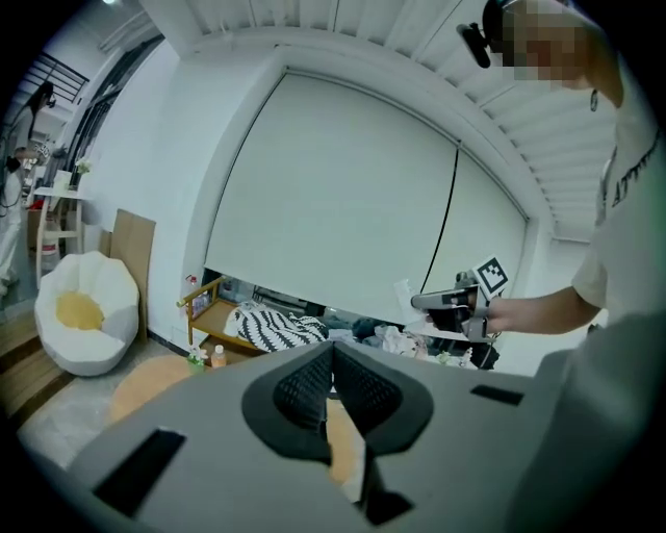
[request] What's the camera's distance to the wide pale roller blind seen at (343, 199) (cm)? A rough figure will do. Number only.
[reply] 108
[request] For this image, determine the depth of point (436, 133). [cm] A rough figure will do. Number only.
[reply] 106
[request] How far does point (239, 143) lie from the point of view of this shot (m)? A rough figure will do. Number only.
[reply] 0.90
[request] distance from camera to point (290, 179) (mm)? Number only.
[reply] 1015
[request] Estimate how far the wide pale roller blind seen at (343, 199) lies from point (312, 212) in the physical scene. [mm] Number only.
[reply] 245
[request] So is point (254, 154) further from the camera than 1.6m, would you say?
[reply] Nope
